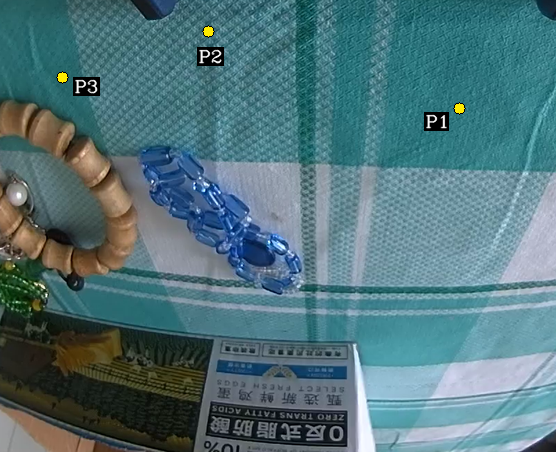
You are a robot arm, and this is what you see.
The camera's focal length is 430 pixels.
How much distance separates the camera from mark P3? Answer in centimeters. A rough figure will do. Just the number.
13
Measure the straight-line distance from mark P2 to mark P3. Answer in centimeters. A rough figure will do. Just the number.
6
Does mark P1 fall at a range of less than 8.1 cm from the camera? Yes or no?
no
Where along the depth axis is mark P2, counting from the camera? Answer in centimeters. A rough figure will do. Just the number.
11
